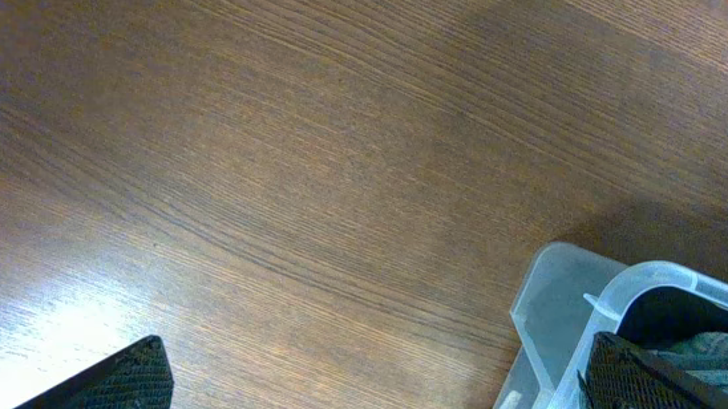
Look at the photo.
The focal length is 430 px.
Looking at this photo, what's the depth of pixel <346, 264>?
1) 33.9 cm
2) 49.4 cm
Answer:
1
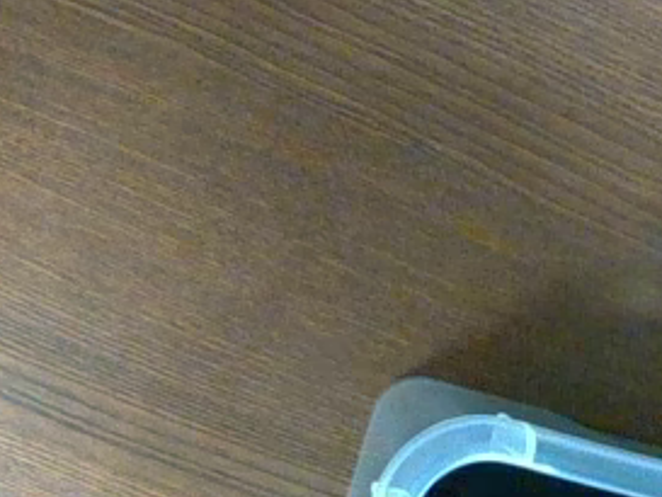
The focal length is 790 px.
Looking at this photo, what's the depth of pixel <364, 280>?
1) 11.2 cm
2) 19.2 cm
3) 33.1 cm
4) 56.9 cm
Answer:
3
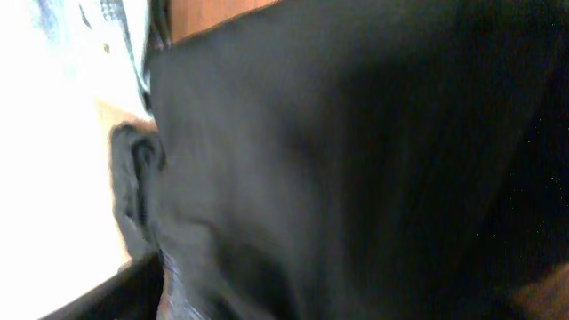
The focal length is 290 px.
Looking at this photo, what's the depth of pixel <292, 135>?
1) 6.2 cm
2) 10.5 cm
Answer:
2
